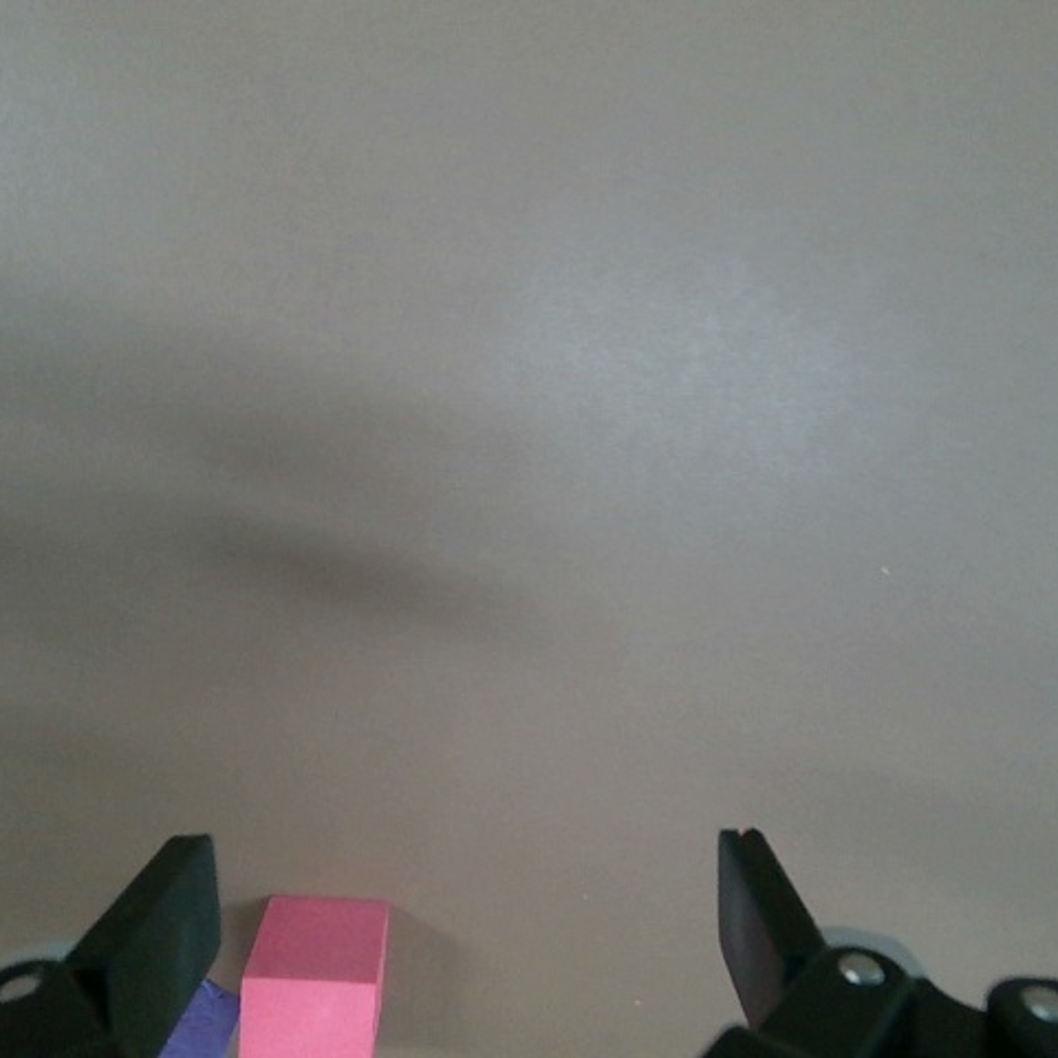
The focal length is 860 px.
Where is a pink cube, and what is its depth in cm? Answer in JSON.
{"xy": [311, 990], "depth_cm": 37.0}
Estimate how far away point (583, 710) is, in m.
0.413
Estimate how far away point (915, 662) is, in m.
0.414
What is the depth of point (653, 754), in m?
0.418
